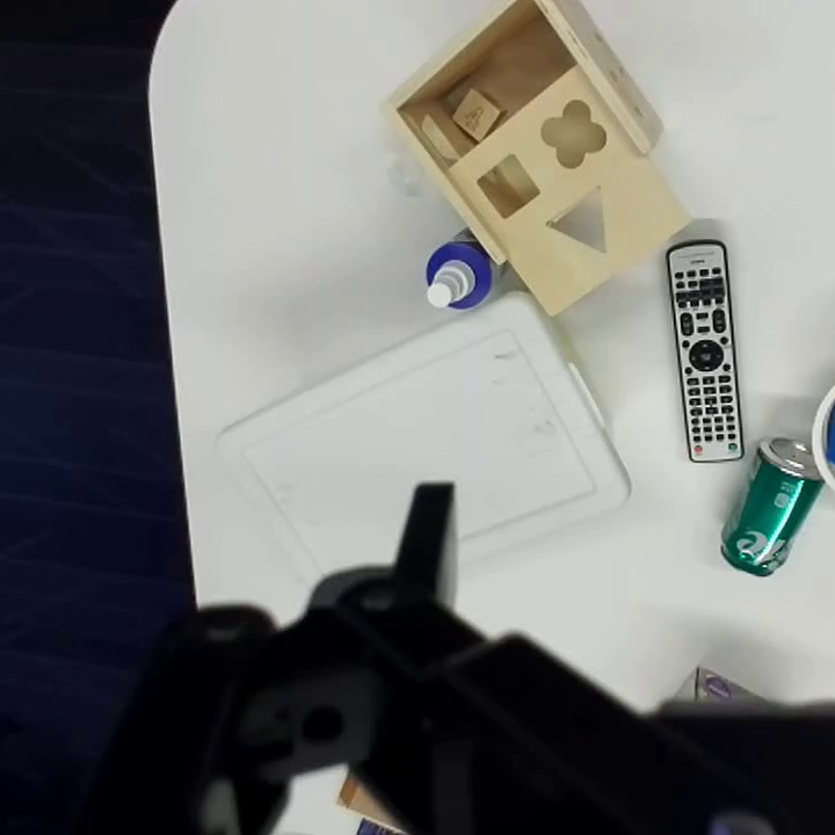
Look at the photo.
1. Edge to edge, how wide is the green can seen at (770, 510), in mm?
Approx. 60 mm.
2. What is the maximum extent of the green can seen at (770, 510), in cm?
Approx. 12.9 cm.
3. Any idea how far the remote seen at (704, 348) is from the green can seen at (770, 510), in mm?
Approx. 158 mm.
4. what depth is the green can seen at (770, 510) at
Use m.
Approx. 0.764 m.
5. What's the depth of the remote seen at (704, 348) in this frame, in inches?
Approx. 30.2 in.
